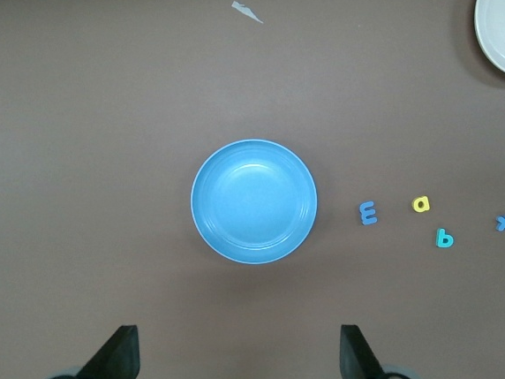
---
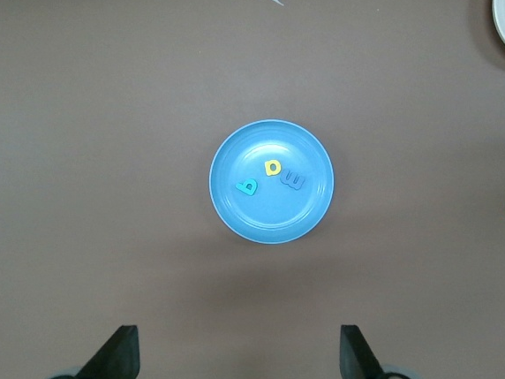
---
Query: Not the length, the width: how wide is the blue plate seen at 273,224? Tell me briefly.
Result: Looks like 19.8 centimeters.
